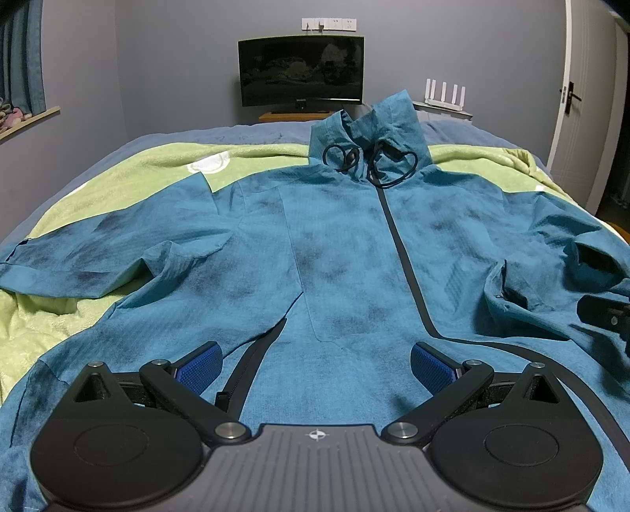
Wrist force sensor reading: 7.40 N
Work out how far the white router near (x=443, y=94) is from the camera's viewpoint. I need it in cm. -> 168.3
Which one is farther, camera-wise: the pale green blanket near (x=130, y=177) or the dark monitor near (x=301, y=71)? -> dark monitor
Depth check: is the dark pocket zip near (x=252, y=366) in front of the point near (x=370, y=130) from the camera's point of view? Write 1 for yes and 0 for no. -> 1
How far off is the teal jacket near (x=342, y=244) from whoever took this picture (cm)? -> 49.1
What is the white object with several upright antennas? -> It is a Wi-Fi router.
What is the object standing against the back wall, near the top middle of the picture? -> It is a flat-screen television.
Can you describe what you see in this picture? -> Your gripper is in front of a blue jacket spread out on a bed with a light green cover, in a room with grey walls, a television and a door.
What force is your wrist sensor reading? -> My wrist force sensor reads 7.40 N.
